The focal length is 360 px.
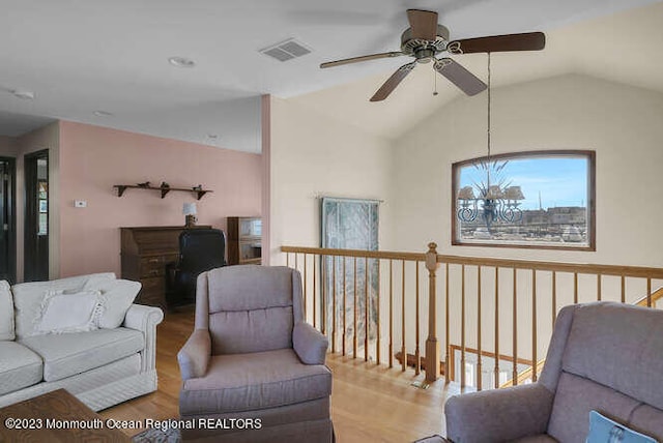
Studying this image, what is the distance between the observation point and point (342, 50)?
2535 millimetres

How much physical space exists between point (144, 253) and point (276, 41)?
334 cm

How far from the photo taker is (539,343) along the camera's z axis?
4.52 m

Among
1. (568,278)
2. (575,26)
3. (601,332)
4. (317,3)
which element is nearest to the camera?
(601,332)

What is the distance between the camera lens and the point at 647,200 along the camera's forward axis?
3934 millimetres

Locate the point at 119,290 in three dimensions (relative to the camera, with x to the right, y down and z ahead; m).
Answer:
(-1.63, 0.53, 2.74)

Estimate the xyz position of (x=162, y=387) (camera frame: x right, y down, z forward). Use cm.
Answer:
(-127, 125, 267)

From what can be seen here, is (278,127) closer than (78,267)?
Yes

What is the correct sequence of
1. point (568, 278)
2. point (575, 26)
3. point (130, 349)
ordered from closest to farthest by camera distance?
point (130, 349) → point (575, 26) → point (568, 278)

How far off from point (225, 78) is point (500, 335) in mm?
4611

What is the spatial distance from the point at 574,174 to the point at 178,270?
4.97 metres

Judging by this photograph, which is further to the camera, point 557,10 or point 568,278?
point 568,278

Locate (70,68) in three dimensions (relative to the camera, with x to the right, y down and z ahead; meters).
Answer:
(-2.07, -1.21, 2.83)

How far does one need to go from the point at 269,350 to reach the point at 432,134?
4243 millimetres

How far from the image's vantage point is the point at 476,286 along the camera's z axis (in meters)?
4.98

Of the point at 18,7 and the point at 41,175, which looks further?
the point at 41,175

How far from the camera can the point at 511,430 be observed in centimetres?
132

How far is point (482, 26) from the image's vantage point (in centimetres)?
221

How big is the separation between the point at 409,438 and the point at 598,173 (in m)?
3.90

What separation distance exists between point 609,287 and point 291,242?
366 cm

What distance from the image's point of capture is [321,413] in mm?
1859

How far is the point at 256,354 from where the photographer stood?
218cm

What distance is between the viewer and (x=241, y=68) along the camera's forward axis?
2861mm
